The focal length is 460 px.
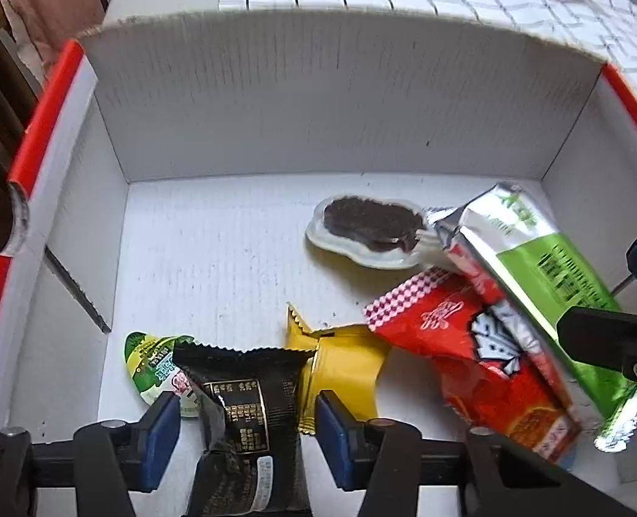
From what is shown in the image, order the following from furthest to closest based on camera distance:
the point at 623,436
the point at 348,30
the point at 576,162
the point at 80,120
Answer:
the point at 576,162 > the point at 348,30 > the point at 80,120 > the point at 623,436

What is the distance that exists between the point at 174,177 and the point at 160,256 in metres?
0.053

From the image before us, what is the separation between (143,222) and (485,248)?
0.183 m

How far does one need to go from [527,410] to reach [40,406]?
0.181 metres

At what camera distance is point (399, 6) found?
41.2cm

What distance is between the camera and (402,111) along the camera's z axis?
9.49 inches

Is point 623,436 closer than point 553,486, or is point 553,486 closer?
point 553,486

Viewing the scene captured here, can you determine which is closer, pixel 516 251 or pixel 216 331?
pixel 516 251

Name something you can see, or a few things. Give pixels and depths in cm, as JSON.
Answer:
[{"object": "white cardboard box", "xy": [313, 93], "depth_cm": 22.7}, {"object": "black snack packet", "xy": [247, 435], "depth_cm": 14.3}, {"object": "long green packet", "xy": [553, 287], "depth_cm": 16.6}, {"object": "red packet", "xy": [486, 368], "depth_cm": 16.6}, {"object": "green-white packet", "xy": [152, 362], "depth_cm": 19.0}, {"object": "yellow packet", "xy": [342, 368], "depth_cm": 19.0}]

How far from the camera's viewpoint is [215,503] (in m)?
0.126

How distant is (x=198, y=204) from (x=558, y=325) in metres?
0.199

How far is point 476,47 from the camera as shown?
0.679ft

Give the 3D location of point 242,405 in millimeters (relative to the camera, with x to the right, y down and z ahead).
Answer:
(-25, 49, 146)

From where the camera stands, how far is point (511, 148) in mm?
266

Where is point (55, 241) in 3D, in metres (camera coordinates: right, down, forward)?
(-0.100, -0.008, 0.155)

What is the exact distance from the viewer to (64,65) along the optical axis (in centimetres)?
16.3

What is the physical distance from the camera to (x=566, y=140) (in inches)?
10.16

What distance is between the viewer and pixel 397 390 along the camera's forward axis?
0.691 feet
